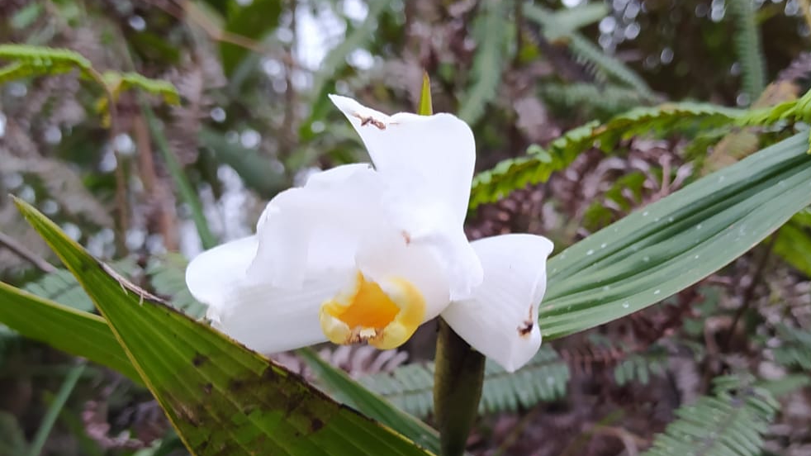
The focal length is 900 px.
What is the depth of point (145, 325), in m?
0.180
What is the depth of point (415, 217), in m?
0.188
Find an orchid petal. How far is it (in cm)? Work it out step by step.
Position in the image: (418, 153)
Edges: (334, 96), (471, 187)
Size in the image = √((471 − 334)² + (187 − 96)²) = 164 px
Real size ≈ 3.5 cm
Distance from the camera = focal length × real size / size in the image = 900 × 3.5 / 164 = 19.2 cm
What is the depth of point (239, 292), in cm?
19.6
